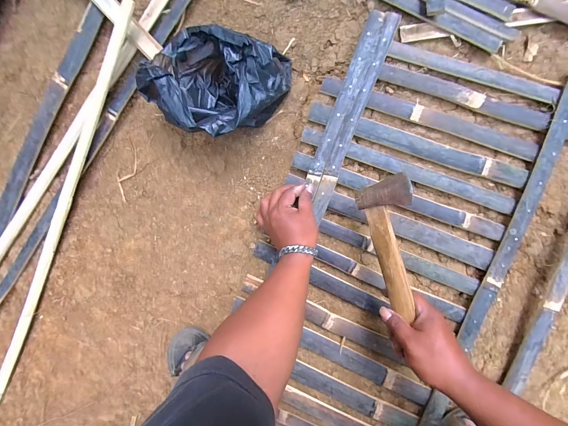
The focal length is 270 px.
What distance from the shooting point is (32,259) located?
1.761 ft

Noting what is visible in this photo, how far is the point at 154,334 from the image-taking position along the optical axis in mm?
543

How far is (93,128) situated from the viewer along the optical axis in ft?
1.648

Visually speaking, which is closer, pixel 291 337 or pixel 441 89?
pixel 291 337

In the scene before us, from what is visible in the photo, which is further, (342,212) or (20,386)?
(20,386)

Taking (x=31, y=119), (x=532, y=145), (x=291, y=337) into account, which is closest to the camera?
(x=291, y=337)

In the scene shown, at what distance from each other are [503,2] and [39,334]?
105.4cm

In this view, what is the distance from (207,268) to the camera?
53.4cm

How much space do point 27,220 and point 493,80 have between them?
902 mm

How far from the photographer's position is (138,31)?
49.0 centimetres

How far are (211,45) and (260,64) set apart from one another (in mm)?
117

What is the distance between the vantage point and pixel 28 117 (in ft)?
1.773

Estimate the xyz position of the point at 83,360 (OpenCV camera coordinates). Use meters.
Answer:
(-0.412, 0.302, 0.550)

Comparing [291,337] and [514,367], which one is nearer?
[291,337]

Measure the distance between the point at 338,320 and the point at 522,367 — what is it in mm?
304

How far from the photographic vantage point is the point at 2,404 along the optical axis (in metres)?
0.565

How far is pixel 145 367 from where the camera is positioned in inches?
21.34

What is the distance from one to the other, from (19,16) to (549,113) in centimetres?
99.6

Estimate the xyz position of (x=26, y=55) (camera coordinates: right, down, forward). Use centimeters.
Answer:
(-51.8, -31.5, 53.8)

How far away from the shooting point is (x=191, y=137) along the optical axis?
20.67 inches

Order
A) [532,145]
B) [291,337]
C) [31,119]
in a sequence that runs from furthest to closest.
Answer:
[31,119]
[532,145]
[291,337]

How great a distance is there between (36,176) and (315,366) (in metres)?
0.659

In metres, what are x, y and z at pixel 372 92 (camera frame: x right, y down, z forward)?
(0.155, -0.210, 0.469)
